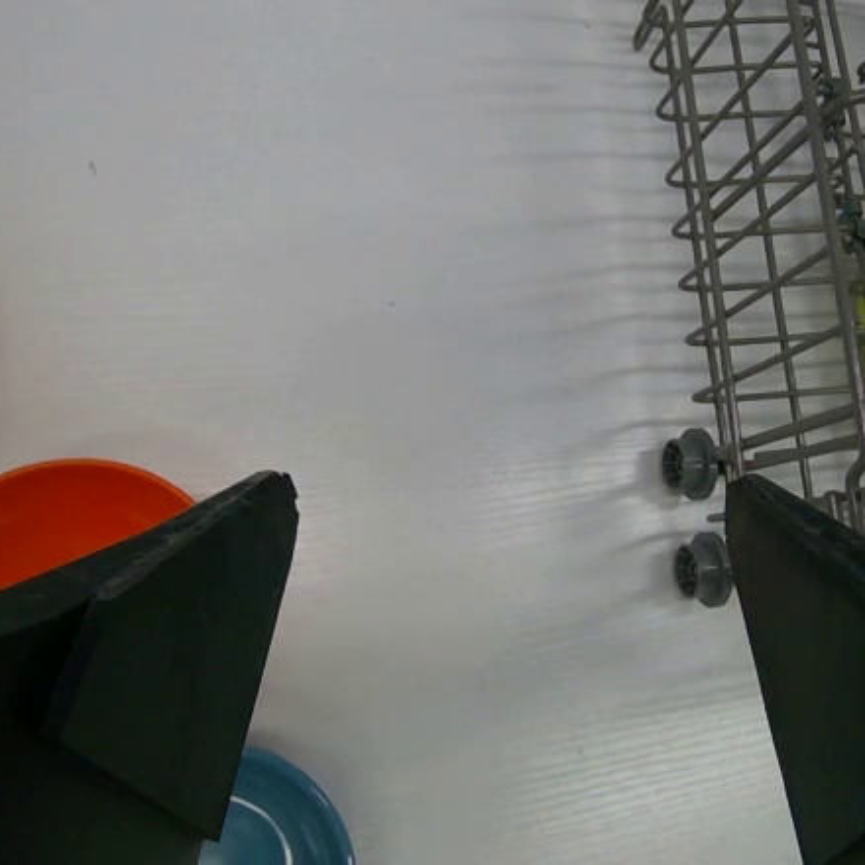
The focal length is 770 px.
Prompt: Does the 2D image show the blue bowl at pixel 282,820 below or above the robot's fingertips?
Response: In the 2D image, the blue bowl at pixel 282,820 is below the robot's fingertips.

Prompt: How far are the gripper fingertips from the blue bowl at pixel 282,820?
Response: My estimate: 23.5 centimetres.

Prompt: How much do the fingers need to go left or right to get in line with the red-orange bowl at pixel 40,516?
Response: 18.5 centimetres left.

